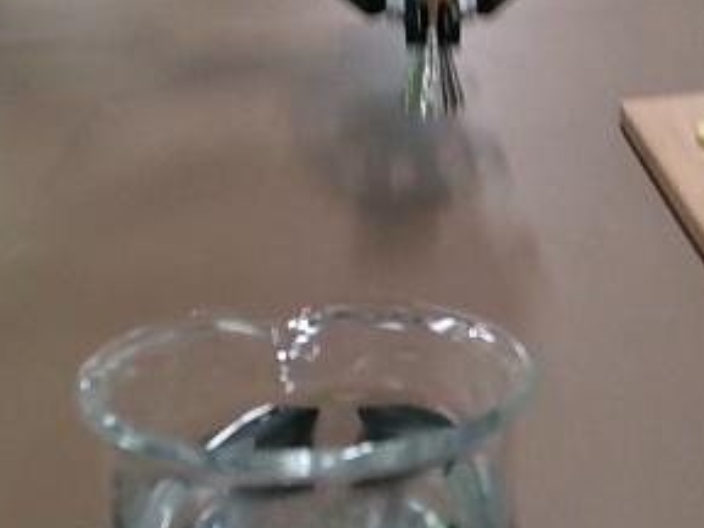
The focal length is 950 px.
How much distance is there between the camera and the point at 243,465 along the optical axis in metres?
0.096

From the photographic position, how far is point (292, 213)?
0.595 m

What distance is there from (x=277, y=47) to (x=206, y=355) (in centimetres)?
71.8

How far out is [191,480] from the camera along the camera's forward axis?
97 millimetres

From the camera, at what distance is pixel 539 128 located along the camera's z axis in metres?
0.664

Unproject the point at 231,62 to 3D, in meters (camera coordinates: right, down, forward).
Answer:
(-0.107, -0.180, 0.835)

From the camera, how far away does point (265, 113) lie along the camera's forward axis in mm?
731

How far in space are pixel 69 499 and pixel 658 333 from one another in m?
0.277

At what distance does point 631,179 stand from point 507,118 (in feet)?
0.418

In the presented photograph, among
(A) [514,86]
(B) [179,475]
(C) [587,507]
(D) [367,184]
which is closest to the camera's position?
(B) [179,475]

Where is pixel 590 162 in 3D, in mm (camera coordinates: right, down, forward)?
(158, -67, 613)

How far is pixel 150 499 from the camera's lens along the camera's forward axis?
0.100m

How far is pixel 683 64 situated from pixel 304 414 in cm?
67.4

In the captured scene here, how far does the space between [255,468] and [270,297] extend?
42.6 centimetres

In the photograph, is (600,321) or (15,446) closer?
(15,446)

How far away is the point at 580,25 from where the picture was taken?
0.836m

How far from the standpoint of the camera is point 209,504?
9.9cm

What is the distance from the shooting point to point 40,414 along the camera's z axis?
1.504ft

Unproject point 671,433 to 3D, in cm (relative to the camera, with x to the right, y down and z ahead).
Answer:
(13.5, 7.1, 40.2)

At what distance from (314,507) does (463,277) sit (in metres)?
0.426

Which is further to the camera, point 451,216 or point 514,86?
point 514,86

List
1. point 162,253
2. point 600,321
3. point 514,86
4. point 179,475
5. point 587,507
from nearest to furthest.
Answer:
point 179,475, point 587,507, point 600,321, point 162,253, point 514,86

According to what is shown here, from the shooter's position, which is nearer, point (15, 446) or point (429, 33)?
point (15, 446)
